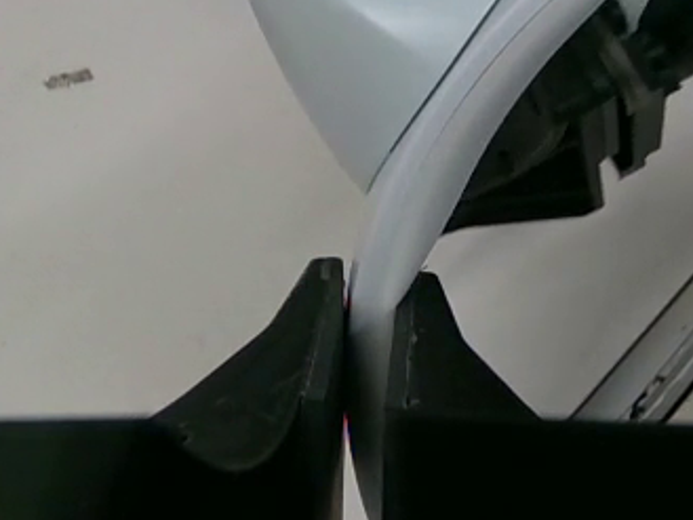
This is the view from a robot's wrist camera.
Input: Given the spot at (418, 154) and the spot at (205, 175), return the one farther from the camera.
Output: The spot at (205, 175).
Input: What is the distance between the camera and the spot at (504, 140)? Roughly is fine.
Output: About 9 in.
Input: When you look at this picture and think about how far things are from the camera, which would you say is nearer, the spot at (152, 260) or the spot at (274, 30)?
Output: The spot at (274, 30).
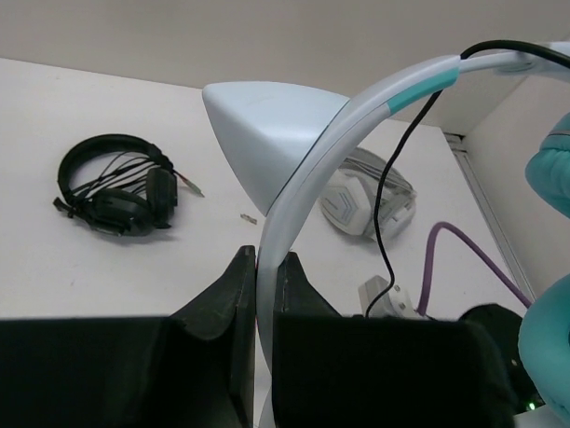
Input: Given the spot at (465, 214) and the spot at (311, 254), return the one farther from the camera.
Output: The spot at (465, 214).
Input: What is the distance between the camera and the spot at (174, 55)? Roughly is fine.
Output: About 27 in.
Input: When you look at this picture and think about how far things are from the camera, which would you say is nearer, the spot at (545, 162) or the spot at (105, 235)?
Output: The spot at (545, 162).
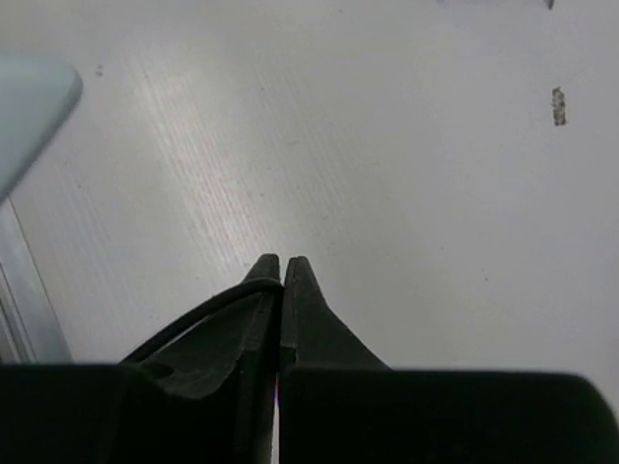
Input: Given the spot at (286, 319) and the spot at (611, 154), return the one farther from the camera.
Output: The spot at (611, 154).
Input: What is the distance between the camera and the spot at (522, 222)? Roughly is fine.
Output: About 16 in.
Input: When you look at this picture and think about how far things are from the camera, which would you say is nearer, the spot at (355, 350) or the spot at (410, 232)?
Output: The spot at (355, 350).
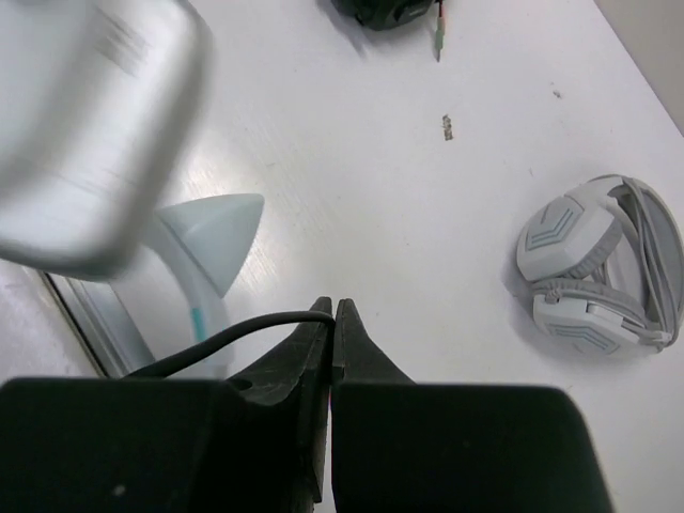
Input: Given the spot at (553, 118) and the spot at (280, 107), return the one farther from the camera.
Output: The spot at (553, 118).
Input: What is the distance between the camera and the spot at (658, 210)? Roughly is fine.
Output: About 18 in.
